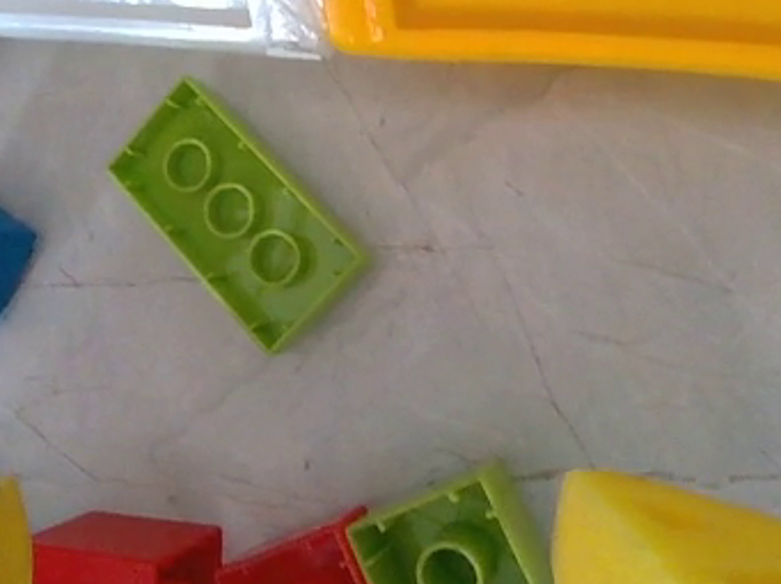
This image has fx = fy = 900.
Find the true width of the green brick at (255, 237).
[A] 0.033 m
[B] 0.060 m
A
Give me the depth of the green brick at (255, 237).
[A] 0.393 m
[B] 0.208 m
[C] 0.110 m
[D] 0.058 m
B
